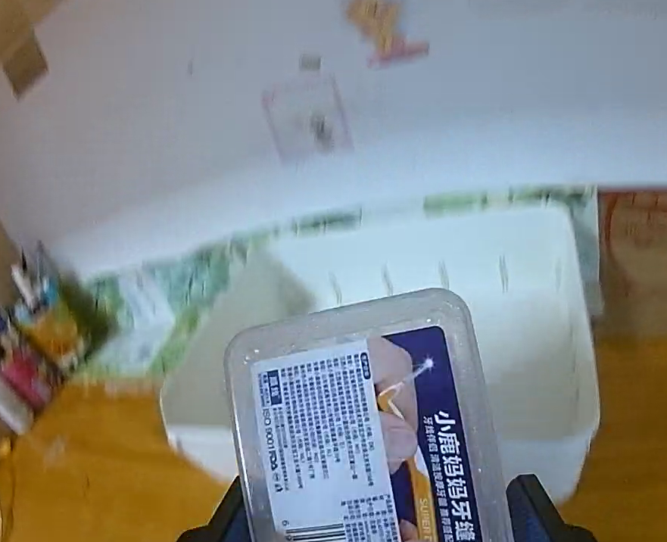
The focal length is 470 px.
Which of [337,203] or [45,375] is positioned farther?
[45,375]

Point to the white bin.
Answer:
[578,403]

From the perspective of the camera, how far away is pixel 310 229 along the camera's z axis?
0.470m

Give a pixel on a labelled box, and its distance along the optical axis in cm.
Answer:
[374,487], 8.5 cm

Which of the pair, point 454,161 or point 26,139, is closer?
point 454,161

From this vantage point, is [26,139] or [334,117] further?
[26,139]

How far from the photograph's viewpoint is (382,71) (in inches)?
14.05

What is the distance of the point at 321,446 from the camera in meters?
0.090

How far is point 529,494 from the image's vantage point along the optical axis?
0.275 feet

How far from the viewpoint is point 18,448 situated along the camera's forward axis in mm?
531

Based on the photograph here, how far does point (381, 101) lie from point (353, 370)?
323 mm

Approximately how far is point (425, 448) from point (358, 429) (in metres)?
0.014

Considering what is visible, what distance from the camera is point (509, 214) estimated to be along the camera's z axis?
0.384 m

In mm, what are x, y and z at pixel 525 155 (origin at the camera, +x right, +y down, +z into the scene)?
(154, -101, 359)

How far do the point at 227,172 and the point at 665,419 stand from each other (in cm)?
44.3

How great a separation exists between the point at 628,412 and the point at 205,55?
45.8 centimetres

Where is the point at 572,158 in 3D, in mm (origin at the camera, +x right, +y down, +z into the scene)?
(192, -101, 345)

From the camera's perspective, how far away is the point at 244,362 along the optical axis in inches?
4.02

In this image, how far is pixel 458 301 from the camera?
0.097m
